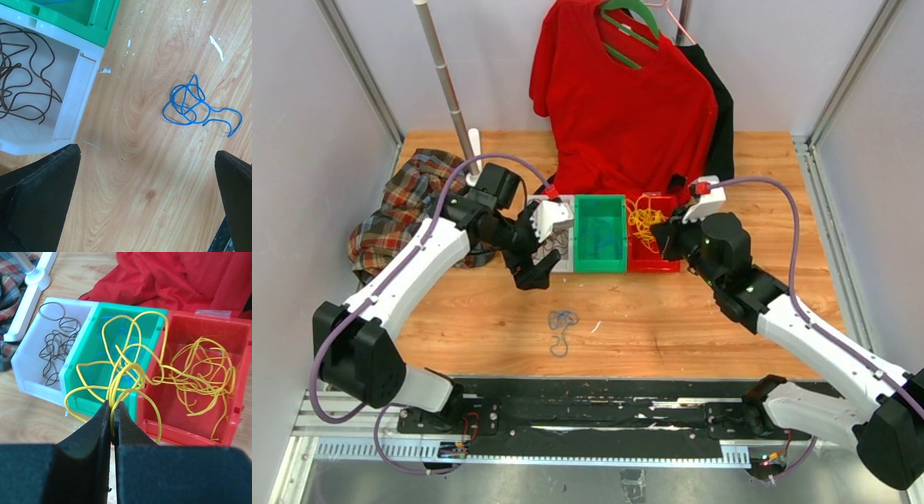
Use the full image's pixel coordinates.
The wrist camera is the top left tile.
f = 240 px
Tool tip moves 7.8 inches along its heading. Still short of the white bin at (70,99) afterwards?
No

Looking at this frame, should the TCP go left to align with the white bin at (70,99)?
Yes

